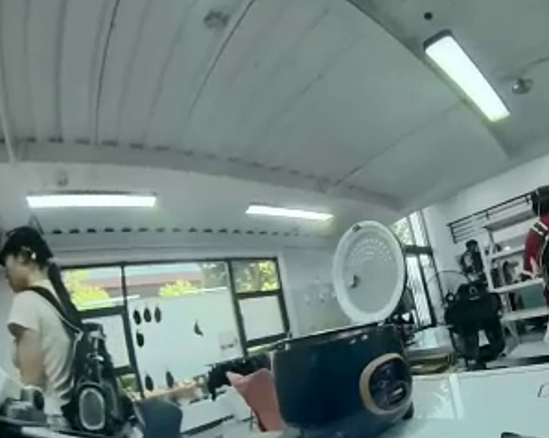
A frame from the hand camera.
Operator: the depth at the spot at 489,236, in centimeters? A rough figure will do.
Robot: The camera is 295 centimeters from the spot at 489,236.
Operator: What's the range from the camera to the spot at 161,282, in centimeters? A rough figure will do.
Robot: Roughly 450 centimeters.
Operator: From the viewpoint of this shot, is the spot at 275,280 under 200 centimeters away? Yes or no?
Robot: no
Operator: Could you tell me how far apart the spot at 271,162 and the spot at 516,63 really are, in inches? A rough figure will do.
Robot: It's about 103 inches.
